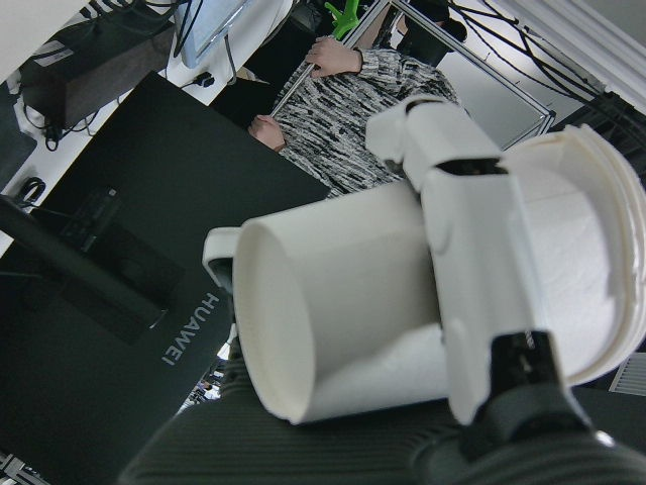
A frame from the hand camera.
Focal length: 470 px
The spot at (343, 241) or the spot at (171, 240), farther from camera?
The spot at (171, 240)
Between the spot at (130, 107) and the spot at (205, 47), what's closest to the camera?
The spot at (130, 107)
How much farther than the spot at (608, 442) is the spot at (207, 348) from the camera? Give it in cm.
54.9 cm
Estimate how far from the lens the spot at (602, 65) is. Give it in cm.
60.0 cm
